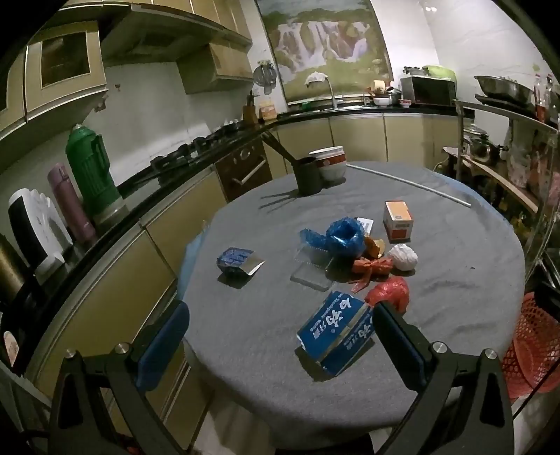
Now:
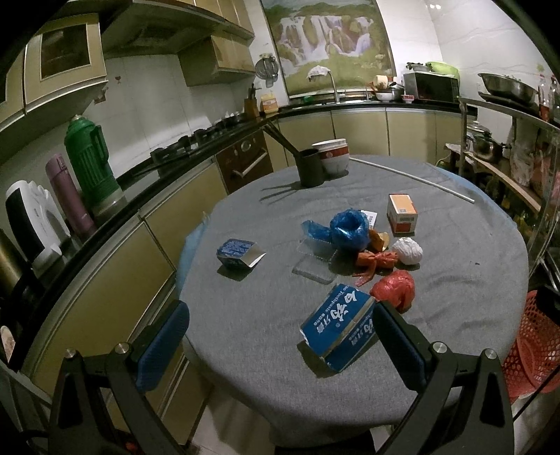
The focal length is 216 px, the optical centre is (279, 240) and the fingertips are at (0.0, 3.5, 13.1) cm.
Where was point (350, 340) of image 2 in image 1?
[345, 345]
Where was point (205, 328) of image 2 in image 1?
[205, 334]
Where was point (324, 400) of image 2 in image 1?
[321, 403]
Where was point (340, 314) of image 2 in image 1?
[335, 320]
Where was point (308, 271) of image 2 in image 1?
[305, 279]
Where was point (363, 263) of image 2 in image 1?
[358, 270]
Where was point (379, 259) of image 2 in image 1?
[375, 266]
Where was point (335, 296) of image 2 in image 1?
[330, 303]
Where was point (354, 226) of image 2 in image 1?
[349, 235]
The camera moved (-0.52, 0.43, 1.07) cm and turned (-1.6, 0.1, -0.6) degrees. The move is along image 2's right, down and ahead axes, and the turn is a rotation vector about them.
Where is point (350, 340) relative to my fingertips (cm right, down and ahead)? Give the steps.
Same point in image 1: (345, 345)
Lens distortion: too large to triangulate
Depth: about 21.1 cm
Right of the camera: about 7.9 cm
Down from the camera: about 11.1 cm
Offset = (right, down, depth) - fingertips = (7.9, 11.1, 21.1) - (0.0, 3.5, 13.1) = (7.9, 7.6, 8.0) cm
Would closing now pinch that exact spot? no
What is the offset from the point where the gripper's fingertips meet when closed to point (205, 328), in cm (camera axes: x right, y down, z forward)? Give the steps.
Same point in image 1: (205, 334)
Lens distortion: too large to triangulate
Depth: about 31.2 cm
Right of the camera: about -11.9 cm
Down from the camera: about 14.2 cm
Offset = (right, down, depth) - fingertips = (-11.9, 14.2, 31.2) - (0.0, 3.5, 13.1) = (-11.9, 10.7, 18.1) cm
Would closing now pinch that exact spot? no
